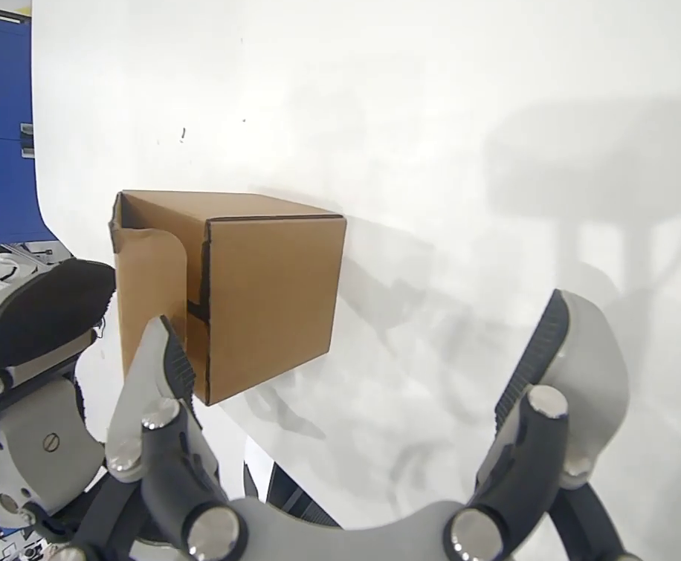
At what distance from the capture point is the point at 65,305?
140 millimetres

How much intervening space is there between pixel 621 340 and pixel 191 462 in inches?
5.51

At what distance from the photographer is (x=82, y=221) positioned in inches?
17.61

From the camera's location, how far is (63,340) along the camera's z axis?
0.15 metres

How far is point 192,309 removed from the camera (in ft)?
0.47

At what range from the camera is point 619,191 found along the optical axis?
116 millimetres

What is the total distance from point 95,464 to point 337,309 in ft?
0.50

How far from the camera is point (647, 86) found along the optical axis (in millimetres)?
108

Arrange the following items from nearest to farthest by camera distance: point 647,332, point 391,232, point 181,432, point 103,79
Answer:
1. point 181,432
2. point 647,332
3. point 391,232
4. point 103,79

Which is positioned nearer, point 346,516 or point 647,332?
point 647,332

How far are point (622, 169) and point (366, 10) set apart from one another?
13.1cm

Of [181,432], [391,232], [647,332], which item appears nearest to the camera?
[181,432]

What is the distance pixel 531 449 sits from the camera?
6.8 centimetres

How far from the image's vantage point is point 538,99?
5.03 inches

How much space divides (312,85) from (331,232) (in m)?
0.08

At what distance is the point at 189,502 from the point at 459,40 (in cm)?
17.5

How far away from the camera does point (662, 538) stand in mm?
117

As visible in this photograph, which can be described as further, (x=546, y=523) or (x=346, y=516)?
(x=346, y=516)

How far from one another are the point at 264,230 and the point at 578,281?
0.12 m

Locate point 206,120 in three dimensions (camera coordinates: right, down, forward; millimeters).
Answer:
(-92, -114, 255)

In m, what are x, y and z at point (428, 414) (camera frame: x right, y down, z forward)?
(0.046, 0.066, 0.173)

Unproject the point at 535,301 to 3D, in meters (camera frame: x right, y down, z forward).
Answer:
(0.078, 0.008, 0.137)

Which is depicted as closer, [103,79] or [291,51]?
[291,51]
